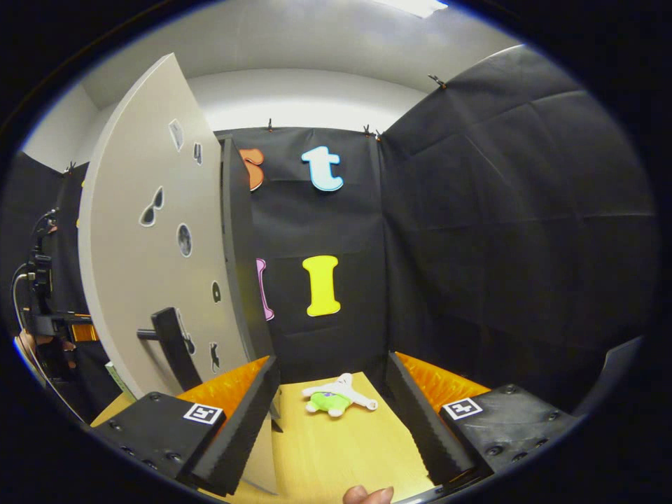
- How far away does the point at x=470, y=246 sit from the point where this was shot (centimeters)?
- Roughly 68.1 centimeters from the viewpoint.
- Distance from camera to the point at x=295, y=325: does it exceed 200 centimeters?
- no
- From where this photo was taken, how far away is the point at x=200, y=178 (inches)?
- 11.8 inches or so.
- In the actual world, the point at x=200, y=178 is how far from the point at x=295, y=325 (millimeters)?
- Somewhere around 855 millimeters.
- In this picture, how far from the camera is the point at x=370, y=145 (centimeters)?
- Looks like 121.5 centimeters.
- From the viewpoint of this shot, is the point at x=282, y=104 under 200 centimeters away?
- yes
